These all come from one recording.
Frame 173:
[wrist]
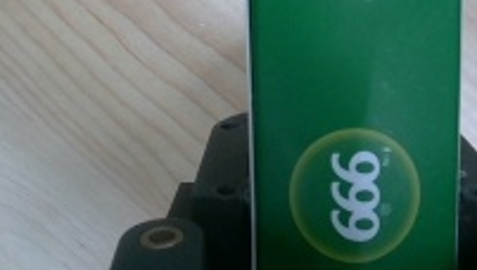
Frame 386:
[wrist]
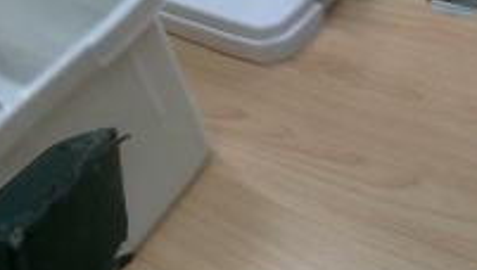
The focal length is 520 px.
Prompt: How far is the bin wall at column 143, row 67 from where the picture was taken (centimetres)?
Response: roughly 23.8 cm

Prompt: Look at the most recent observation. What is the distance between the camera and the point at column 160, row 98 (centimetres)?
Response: roughly 25.7 cm

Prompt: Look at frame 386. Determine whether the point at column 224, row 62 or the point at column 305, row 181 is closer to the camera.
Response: the point at column 305, row 181

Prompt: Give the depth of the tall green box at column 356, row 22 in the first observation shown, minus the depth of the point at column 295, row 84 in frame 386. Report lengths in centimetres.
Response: -27.4 cm

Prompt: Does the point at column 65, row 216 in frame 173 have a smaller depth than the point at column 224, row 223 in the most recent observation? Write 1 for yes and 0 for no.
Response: 1

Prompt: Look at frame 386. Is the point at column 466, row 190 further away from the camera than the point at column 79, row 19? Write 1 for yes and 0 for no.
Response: 0

